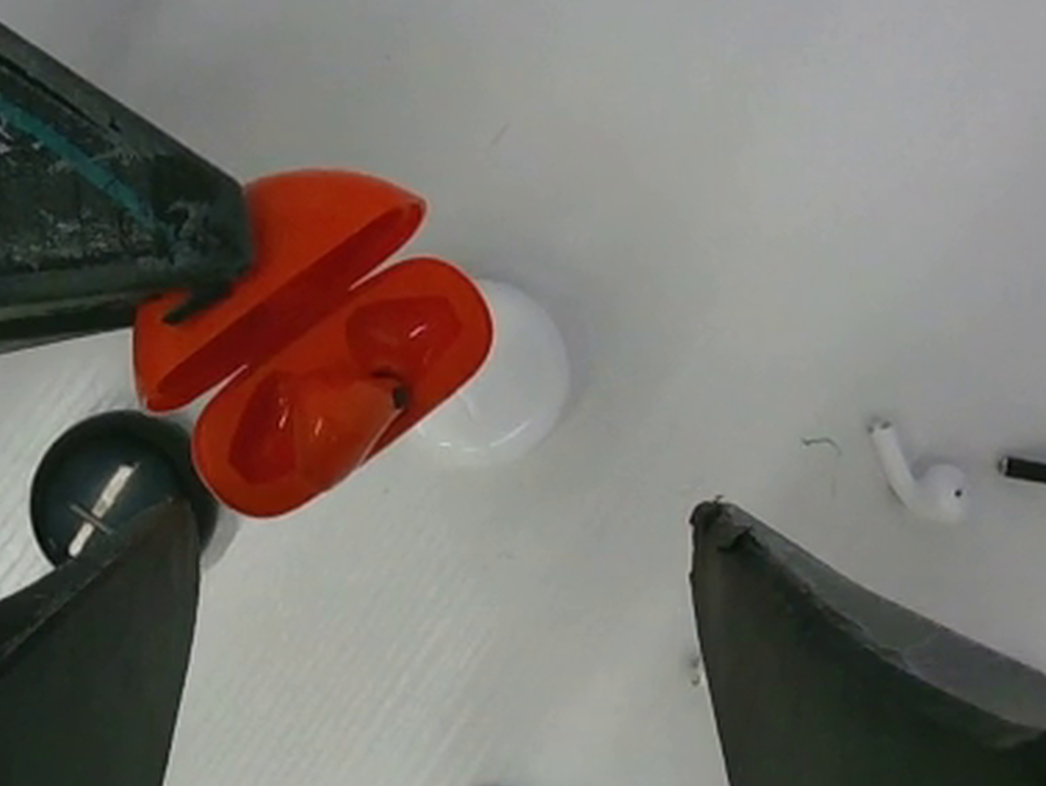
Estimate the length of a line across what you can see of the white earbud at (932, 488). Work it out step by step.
Physical span ~ 2.7 cm
Edges: (875, 449), (964, 510)
Apparent span = sqrt((964 - 875)**2 + (510 - 449)**2) = 108 px
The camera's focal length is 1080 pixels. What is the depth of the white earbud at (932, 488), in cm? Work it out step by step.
Depth = focal length * physical span / apparent span = 1080 * 2.7 / 108 = 27.0 cm
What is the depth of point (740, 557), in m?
0.125
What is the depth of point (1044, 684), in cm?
8.6
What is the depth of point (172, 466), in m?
0.280
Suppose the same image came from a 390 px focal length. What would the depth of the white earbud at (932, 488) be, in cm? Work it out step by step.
Depth = focal length * physical span / apparent span = 390 * 2.7 / 108 = 9.8 cm
